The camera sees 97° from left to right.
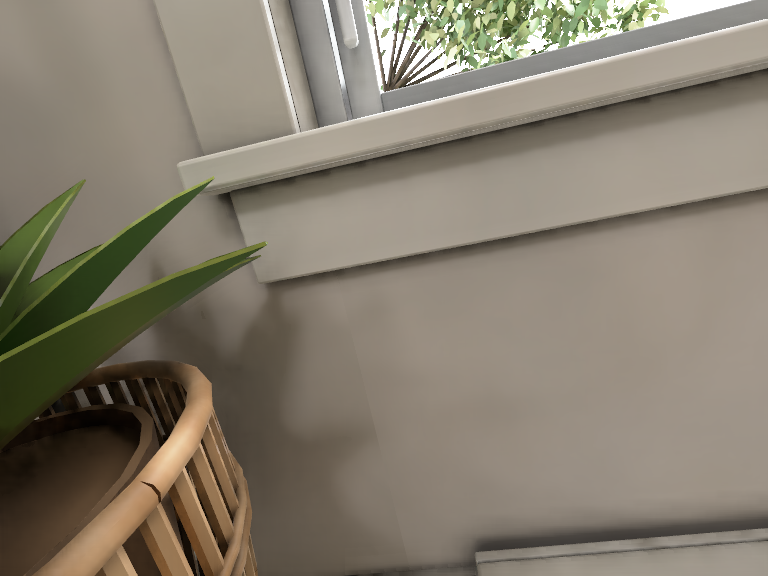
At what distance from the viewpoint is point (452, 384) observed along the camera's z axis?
1.189ft

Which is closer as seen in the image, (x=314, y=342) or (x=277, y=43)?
(x=277, y=43)

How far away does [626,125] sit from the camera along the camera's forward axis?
0.27 meters

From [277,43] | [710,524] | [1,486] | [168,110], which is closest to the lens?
[1,486]

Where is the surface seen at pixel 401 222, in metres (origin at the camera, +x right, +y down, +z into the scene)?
(0.016, -0.059, 0.304)

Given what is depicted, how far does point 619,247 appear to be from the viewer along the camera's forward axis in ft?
1.02

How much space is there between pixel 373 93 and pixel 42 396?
1.220ft

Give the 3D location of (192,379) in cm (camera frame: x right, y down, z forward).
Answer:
(-12.2, 5.8, 21.6)

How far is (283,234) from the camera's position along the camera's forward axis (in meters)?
0.31

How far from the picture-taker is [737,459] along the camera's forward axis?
36.4cm

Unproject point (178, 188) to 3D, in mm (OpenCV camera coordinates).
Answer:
(-196, -95, 325)

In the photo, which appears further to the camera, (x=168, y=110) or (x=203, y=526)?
(x=168, y=110)

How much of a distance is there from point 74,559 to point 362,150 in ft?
0.86

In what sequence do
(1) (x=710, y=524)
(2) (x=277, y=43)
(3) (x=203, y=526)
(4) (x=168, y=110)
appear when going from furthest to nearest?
1. (1) (x=710, y=524)
2. (4) (x=168, y=110)
3. (2) (x=277, y=43)
4. (3) (x=203, y=526)

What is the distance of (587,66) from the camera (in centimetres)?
24.0

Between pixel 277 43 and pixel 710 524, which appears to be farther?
pixel 710 524

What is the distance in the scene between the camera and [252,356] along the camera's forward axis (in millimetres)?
370

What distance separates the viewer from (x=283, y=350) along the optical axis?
365 millimetres

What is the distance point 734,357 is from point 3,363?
517 millimetres

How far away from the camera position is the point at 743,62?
0.764 feet

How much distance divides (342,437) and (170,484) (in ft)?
0.88

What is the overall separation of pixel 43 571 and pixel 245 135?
0.29 metres

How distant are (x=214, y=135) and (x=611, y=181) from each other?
1.108 feet
